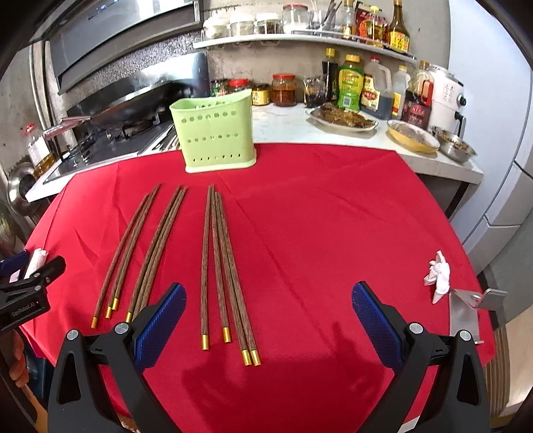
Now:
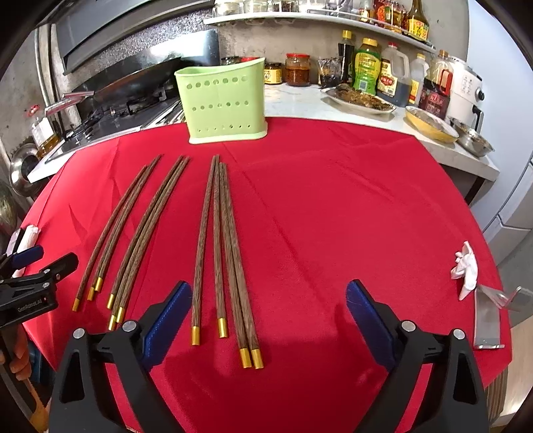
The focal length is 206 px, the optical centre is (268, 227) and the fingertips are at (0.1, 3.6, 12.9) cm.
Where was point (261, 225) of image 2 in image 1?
[254, 250]
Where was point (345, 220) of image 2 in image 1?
[328, 241]
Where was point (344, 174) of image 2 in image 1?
[326, 198]
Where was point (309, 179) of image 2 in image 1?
[295, 205]
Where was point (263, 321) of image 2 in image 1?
[260, 330]
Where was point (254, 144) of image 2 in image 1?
[245, 172]
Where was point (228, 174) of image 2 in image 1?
[223, 203]
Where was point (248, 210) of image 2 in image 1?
[242, 237]
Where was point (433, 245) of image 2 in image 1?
[408, 256]
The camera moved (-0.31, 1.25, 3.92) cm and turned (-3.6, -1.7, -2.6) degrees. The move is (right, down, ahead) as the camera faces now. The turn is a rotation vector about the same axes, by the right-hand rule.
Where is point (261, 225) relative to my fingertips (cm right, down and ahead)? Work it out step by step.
In image 1: (254, 250)
Lens distortion: too large to triangulate
Depth by eye ≈ 20.9 cm
Right of the camera = (x − centre x) × depth / focal length = (261 − 268) × 20.9 / 206 = -0.7 cm
Down from the camera = (y − centre y) × depth / focal length = (225 − 227) × 20.9 / 206 = -0.2 cm
Offset = (right, down, depth) − fingertips = (-0.7, -0.2, 20.9) − (0.1, 3.6, 12.9) = (-0.8, -3.8, 8.0) cm
Between the fingers? no
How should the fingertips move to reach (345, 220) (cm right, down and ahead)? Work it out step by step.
In image 1: (328, 241)
Lens distortion: too large to triangulate
Depth by eye ≈ 21.0 cm
Right of the camera ≈ 8.3 cm
Down from the camera ≈ -0.7 cm
Offset = (right, down, depth) − fingertips = (8.3, -0.7, 21.0) − (0.1, 3.6, 12.9) = (8.2, -4.3, 8.1) cm
Between the fingers? no
